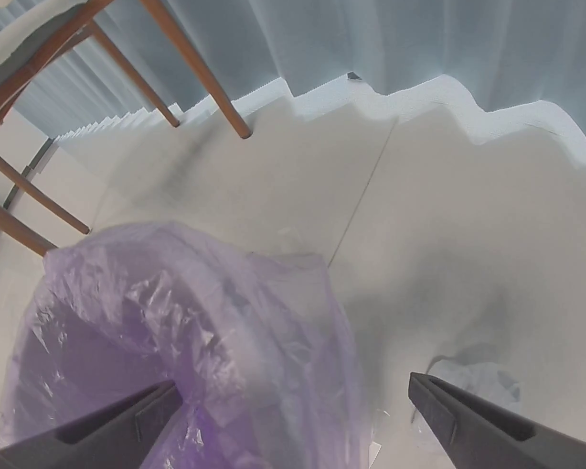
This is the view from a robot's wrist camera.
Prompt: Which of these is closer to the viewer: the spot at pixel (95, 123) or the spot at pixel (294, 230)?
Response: The spot at pixel (95, 123) and the spot at pixel (294, 230) differ in depth, and the closer of them is the spot at pixel (294, 230).

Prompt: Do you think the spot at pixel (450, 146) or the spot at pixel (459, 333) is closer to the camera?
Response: Between the spot at pixel (450, 146) and the spot at pixel (459, 333), the one more in the foreground is the spot at pixel (459, 333).

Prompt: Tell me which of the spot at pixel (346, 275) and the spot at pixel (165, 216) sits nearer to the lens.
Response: Checking the spot at pixel (346, 275) against the spot at pixel (165, 216), the one with less depth is the spot at pixel (346, 275).

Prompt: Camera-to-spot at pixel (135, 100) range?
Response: Looking through the camera, the spot at pixel (135, 100) is about 83.3 cm away.

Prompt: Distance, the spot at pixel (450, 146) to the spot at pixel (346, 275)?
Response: The distance from the spot at pixel (450, 146) to the spot at pixel (346, 275) is 28.0 cm.

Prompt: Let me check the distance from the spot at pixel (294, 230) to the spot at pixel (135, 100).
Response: The distance separating the spot at pixel (294, 230) and the spot at pixel (135, 100) is roughly 94.9 cm.

